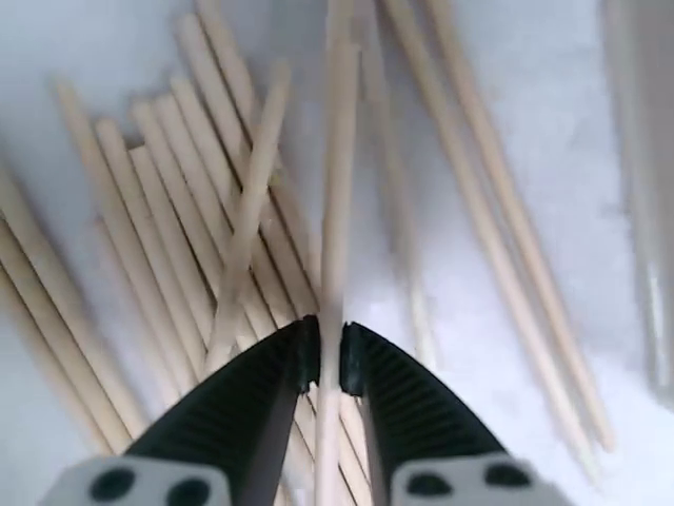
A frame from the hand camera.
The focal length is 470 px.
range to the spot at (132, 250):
13.0 centimeters.
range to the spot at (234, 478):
7.8 centimeters.
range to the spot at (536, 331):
14.9 centimeters.
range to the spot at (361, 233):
13.6 centimeters.
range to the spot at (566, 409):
15.8 centimeters.
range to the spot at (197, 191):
12.8 centimeters.
